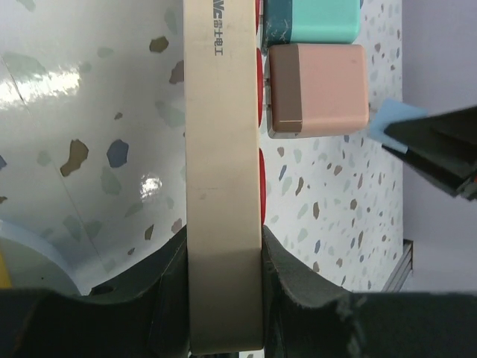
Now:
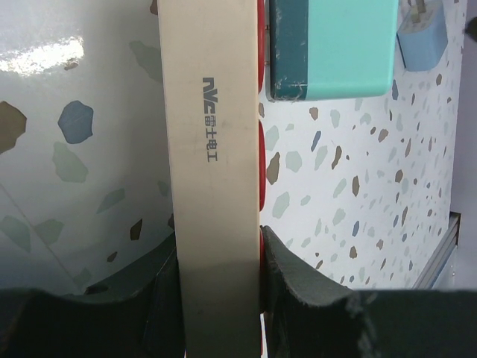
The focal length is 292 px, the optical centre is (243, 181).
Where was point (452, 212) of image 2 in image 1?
[405, 240]
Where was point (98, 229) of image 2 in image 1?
[123, 229]
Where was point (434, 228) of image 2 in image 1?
[389, 252]
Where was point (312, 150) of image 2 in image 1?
[280, 179]
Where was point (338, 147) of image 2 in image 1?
[301, 178]
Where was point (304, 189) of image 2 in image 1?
[273, 210]
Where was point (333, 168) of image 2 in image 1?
[297, 194]
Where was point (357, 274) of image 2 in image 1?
hidden
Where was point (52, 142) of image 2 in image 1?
[101, 166]
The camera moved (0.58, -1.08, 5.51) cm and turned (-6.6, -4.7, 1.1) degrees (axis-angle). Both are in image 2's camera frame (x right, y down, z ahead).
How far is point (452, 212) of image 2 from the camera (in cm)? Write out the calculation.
In image 1: (405, 240)
Lens distortion: small
With the camera's turn undone = (405, 240) rotated by (6.6, 4.7, -1.1) degrees = (436, 204)
Shift in x = 436 - 452 = -16 px
Pixels from centre = 436 - 243 = 193 px
Depth = (focal length × move right - pixels from centre × move ahead) / shift = (292 × 0.58 - 193 × 5.51) / (-16) = (169.36 - 1063.43) / (-16) = -894.07 / (-16) = 55.9 cm
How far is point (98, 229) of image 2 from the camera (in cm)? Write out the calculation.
In image 1: (123, 229)
Lens distortion: small
With the camera's turn undone = (123, 229) rotated by (6.6, 4.7, -1.1) degrees = (152, 196)
Shift in x = 152 - 98 = 54 px
Pixels from centre = 152 - 243 = -91 px
Depth = (focal length × move right - pixels from centre × move ahead) / shift = (292 × 0.58 - (-91) × 5.51) / 54 = (169.36 - (-501.41)) / 54 = 670.77 / 54 = 12.4 cm
